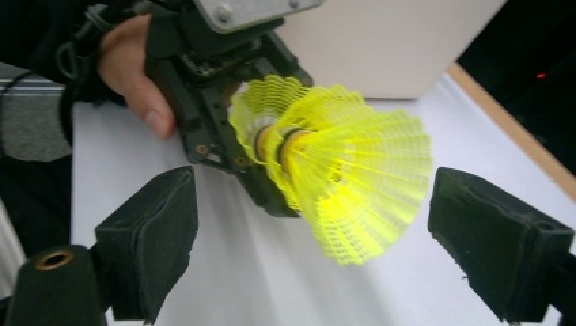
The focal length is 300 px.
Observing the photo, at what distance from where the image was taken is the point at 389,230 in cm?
14.2

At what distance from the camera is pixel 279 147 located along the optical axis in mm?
151

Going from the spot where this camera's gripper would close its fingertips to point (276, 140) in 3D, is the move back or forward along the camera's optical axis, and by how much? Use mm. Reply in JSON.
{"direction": "forward", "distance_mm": 40}

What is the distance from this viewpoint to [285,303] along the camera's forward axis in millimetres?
193

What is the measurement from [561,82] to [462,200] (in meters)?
1.53

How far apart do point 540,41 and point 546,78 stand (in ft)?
0.47

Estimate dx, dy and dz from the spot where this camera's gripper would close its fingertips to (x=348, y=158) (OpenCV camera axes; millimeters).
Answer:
(22, -9, 37)

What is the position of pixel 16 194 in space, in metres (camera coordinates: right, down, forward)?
(-0.232, 0.028, 0.252)

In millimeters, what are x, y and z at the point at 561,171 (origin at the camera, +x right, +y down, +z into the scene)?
(400, 13, 428)

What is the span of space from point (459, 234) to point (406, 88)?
0.32 m

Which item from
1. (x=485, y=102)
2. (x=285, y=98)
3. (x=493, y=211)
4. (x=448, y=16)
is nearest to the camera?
(x=493, y=211)

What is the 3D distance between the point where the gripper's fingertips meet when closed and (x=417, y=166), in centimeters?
6.0

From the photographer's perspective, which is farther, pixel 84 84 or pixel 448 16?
pixel 448 16

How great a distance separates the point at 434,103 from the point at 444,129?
5.0 cm

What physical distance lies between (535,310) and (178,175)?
9.2cm

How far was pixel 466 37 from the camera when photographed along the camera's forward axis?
1.017ft

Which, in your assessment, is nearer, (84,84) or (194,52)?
(194,52)

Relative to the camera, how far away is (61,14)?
191 millimetres

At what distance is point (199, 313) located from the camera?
176 mm

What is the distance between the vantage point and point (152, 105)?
15.8 cm

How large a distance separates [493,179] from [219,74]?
33.3cm

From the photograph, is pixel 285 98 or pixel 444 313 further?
pixel 444 313

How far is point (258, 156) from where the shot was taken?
16.5 centimetres

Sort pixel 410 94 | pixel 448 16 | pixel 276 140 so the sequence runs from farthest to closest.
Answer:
pixel 410 94 → pixel 448 16 → pixel 276 140

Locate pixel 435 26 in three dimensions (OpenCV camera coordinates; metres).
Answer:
(0.145, -0.134, 0.288)

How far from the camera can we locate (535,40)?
1129 millimetres

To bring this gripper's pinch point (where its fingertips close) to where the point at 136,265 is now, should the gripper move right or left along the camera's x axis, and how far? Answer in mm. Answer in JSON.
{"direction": "left", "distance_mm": 39}
